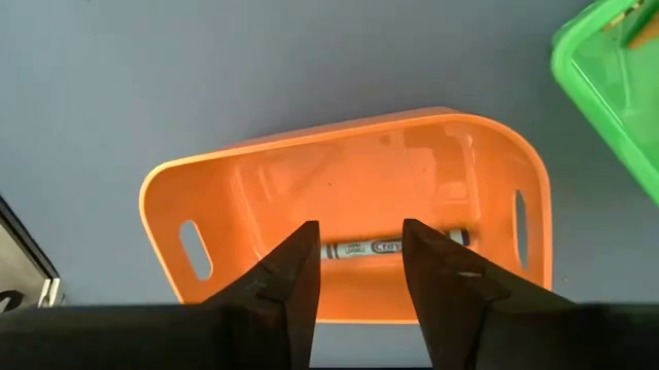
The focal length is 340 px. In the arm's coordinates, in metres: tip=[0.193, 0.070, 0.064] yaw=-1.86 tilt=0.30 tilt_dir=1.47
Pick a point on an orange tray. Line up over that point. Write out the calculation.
Orange tray: at (350, 206)
Where the gripper would land: (390, 169)
Offset right in the picture ~ -0.019 m
Offset up in the picture ~ -0.022 m
Picture right, in the arm's axes = (cos(yaw), sin(yaw)) = (cos(-1.86), sin(-1.86)) = (-0.285, -0.958)
Picture up, in the arm's axes = (-sin(yaw), cos(yaw)) = (0.958, -0.285)
Move = offset right * picture right + offset up * picture up = -0.019 * (-0.285, -0.958) + (-0.022) * (0.958, -0.285) = (-0.016, 0.024) m
Goal = tip + move = (0.193, 0.070) + (-0.016, 0.024) = (0.177, 0.094) m
Length of the move = sqrt((-0.016)**2 + 0.024**2) = 0.029 m
Lined up before the move (within 0.02 m)? 0.029 >= 0.02, so no
